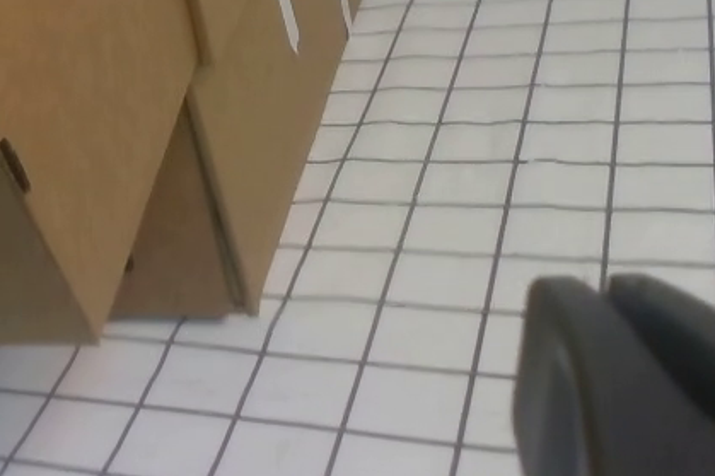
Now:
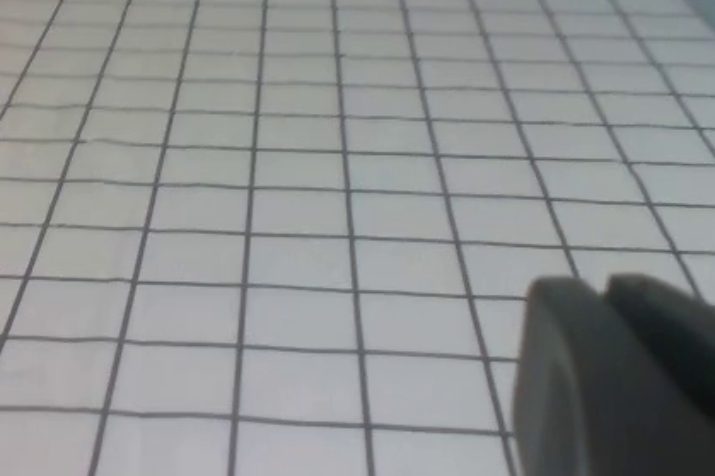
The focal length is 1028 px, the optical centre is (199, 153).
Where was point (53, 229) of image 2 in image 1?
[505, 259]
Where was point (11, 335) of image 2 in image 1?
[479, 372]
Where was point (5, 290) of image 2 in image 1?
[467, 325]
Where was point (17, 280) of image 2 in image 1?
[477, 314]
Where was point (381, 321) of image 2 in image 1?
out of view
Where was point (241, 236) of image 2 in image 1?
[712, 269]
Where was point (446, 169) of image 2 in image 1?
out of view
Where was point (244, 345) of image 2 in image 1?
out of view
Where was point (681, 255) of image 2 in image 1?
out of view
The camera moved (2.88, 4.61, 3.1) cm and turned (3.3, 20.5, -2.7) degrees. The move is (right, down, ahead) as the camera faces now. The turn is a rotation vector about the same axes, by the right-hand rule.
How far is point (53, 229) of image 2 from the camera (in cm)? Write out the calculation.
Match in image 1: (505, 259)
Lens distortion: small
With the camera's turn undone = (505, 259) rotated by (-3.3, -20.5, 2.7) degrees = (123, 320)
Parallax in y = 320 - 229 = 91 px
Pixels from centre = 320 - 153 = 167 px
Depth = (focal length * move down - pixels from centre * move ahead) / parallax = (1028 * 4.61 - 167 * 3.1) / 91 = (4739.08 - 517.7) / 91 = 4221.38 / 91 = 46.4 cm
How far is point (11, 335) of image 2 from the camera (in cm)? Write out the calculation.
Match in image 1: (479, 372)
Lens distortion: small
With the camera's turn undone = (479, 372) rotated by (-3.3, -20.5, 2.7) degrees = (94, 432)
Parallax in y = 432 - 335 = 97 px
Pixels from centre = 432 - 153 = 279 px
Depth = (focal length * move down - pixels from centre * move ahead) / parallax = (1028 * 4.61 - 279 * 3.1) / 97 = (4739.08 - 864.9) / 97 = 3874.18 / 97 = 39.9 cm
